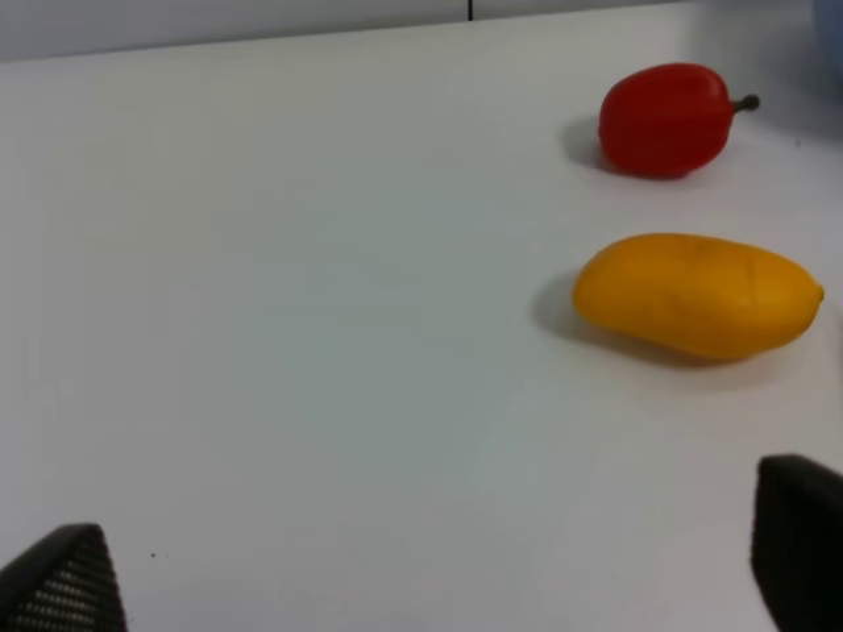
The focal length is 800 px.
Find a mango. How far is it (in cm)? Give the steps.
Location: (706, 296)
Edges: (682, 352), (713, 237)
Size in the image = √((713 − 682)² + (352 − 237)²) = 119 px
True size ≈ 6.2 cm
Depth = focal length × true size ÷ size in the image = 800 × 6.2 ÷ 119 = 41.7 cm
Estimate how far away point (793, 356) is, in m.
0.43
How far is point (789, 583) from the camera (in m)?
0.11
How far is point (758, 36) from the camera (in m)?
0.63
